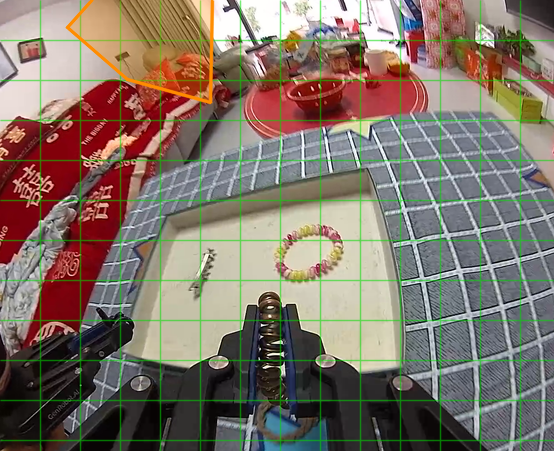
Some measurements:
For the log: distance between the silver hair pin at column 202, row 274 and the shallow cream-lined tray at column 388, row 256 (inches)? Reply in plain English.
My estimate is 8.2 inches.
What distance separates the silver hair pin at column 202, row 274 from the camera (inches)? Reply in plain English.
Close to 11.5 inches.
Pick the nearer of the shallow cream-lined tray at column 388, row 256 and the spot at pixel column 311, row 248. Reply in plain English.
It's the shallow cream-lined tray at column 388, row 256.
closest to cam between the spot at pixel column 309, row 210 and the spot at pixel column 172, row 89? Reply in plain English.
Going with the spot at pixel column 309, row 210.
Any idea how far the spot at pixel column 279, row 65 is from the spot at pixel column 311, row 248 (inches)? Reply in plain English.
They're about 40.1 inches apart.
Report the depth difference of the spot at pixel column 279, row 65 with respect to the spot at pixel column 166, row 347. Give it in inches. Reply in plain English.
The gap is 28.4 inches.
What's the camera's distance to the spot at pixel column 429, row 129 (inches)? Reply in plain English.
12.9 inches, roughly.
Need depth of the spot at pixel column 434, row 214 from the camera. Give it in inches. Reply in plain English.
I'd estimate 9.4 inches.
